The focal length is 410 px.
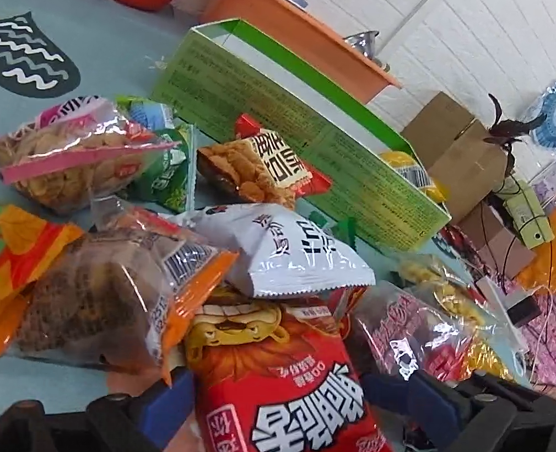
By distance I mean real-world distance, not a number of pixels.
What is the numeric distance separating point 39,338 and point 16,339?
10 mm

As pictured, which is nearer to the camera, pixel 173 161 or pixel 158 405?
pixel 158 405

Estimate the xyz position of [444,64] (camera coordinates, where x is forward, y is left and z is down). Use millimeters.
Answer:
(855, -378, -388)

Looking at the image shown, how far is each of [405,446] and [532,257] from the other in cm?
112.4

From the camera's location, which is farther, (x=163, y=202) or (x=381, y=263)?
(x=381, y=263)

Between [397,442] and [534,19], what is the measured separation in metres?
1.050

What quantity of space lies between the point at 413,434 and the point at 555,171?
55.38 inches

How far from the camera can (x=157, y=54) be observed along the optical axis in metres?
0.399

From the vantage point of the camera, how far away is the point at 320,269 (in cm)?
17.3

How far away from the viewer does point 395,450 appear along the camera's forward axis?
18.8cm

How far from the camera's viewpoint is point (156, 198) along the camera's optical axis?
0.221 meters

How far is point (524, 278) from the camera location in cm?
115.3

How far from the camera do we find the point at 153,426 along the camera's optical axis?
0.326 feet

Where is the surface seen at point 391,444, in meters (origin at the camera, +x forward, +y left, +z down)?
(0.190, -0.060, 0.115)

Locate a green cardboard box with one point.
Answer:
[292,134]

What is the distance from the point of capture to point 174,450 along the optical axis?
0.411 feet

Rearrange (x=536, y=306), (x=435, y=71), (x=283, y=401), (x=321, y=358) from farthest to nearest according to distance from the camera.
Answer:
(x=435, y=71)
(x=536, y=306)
(x=321, y=358)
(x=283, y=401)

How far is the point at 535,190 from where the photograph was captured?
4.169 feet

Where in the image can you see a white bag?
(292, 255)
